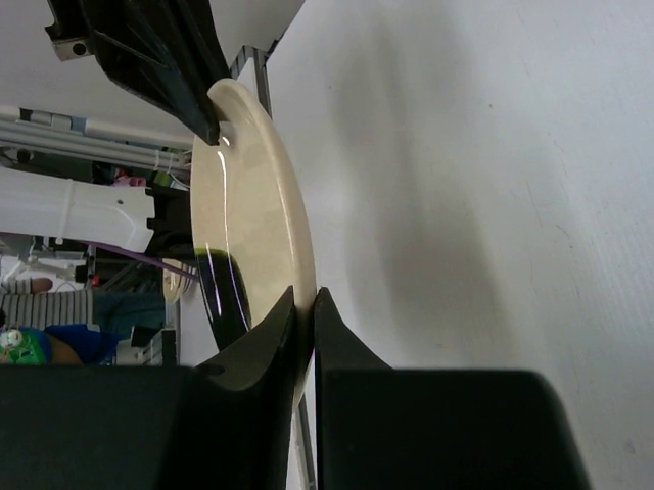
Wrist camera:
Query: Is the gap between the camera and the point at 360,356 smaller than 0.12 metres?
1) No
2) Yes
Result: 2
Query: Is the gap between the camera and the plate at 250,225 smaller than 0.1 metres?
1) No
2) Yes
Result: 1
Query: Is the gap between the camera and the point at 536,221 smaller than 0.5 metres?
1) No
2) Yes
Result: 2
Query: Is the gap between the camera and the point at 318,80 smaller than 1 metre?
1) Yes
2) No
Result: 1
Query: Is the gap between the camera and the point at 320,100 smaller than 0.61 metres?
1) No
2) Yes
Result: 2
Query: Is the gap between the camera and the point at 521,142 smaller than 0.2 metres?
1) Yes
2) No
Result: 2
